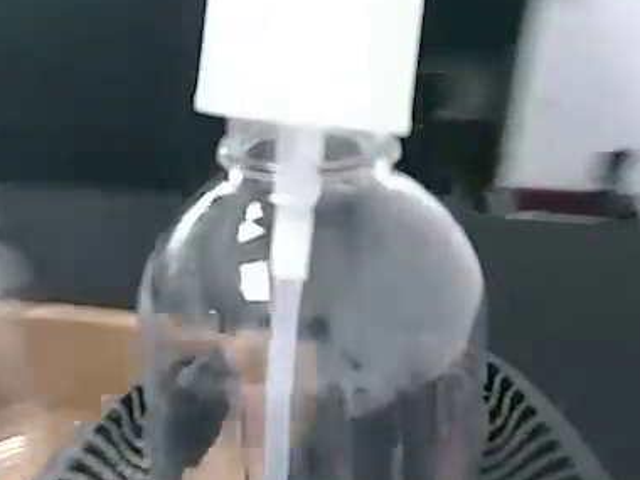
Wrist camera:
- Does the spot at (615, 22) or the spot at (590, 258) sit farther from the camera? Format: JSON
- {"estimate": "spot at (615, 22)"}
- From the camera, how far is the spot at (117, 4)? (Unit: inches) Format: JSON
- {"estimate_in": 27.9}
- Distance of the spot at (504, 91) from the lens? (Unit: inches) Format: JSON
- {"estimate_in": 66.0}
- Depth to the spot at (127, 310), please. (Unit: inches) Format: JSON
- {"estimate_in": 15.7}
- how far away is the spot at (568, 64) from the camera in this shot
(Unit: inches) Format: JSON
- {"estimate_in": 64.6}
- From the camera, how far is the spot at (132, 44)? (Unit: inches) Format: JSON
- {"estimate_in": 28.8}
